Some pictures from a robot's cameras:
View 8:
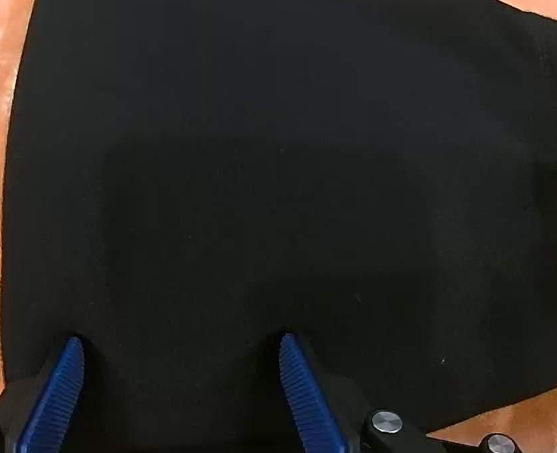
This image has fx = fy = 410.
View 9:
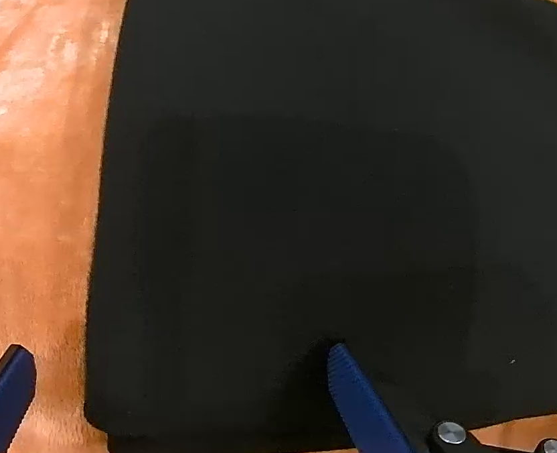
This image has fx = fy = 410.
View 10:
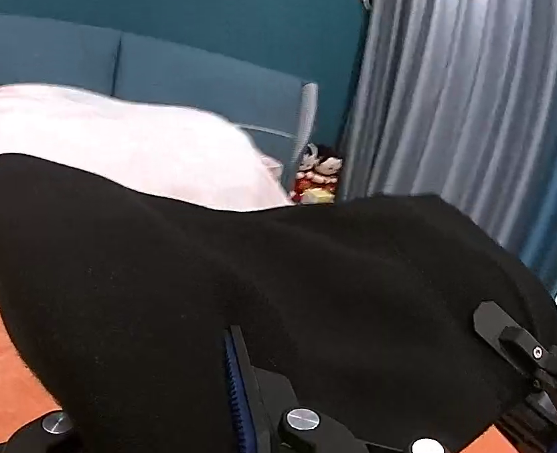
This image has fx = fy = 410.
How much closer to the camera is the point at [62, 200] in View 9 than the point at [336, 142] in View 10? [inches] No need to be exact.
90 inches

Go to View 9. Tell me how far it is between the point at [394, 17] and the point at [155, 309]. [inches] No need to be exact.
6 inches

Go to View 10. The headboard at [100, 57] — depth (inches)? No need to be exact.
58 inches

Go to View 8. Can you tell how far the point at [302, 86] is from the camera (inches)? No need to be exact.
6 inches

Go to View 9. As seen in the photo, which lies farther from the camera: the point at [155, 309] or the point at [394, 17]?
the point at [394, 17]

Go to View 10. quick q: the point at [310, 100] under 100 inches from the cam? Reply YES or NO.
YES

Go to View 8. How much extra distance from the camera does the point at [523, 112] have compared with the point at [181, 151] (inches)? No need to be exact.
2 inches

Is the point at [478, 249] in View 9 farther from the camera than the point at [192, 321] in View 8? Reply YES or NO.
YES

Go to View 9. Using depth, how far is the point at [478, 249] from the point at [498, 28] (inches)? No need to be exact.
5 inches

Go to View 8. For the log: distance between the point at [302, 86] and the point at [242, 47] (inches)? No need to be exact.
1 inch

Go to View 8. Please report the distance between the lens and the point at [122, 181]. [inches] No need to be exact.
5 inches

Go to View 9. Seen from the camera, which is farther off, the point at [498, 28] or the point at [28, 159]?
the point at [498, 28]

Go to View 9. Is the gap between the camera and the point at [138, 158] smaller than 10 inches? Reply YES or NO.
YES

